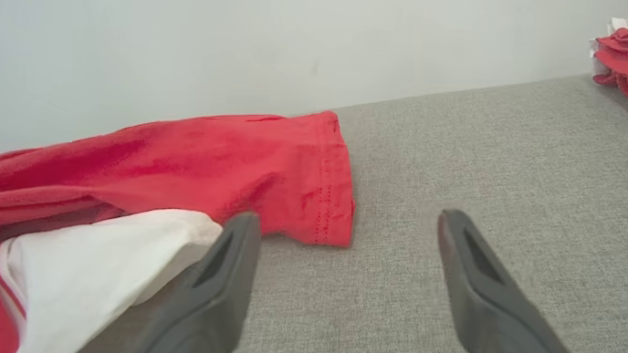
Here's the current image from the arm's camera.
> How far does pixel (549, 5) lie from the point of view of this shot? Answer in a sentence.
The distance from the camera to pixel (549, 5) comes out to 51.1 centimeters.
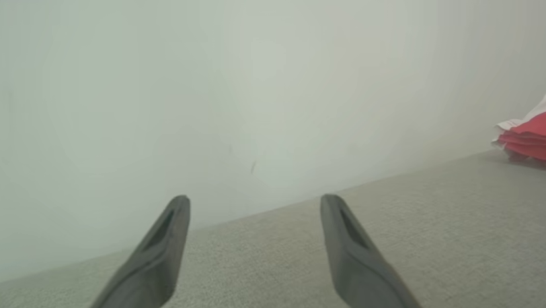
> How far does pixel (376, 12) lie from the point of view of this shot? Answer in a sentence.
The distance from the camera to pixel (376, 12) comes out to 55.6 centimeters.
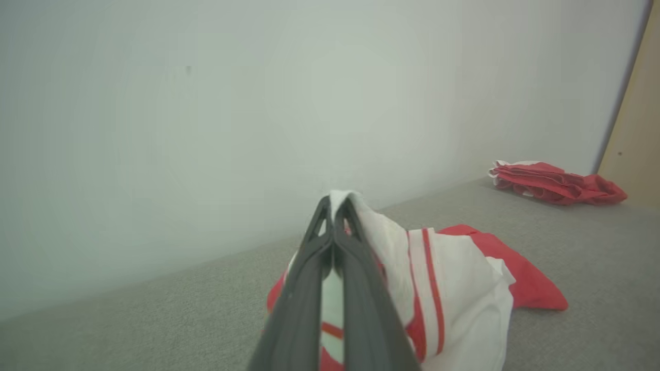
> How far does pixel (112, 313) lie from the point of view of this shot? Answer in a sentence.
The distance from the camera to pixel (112, 313) comes out to 25.3 centimeters.
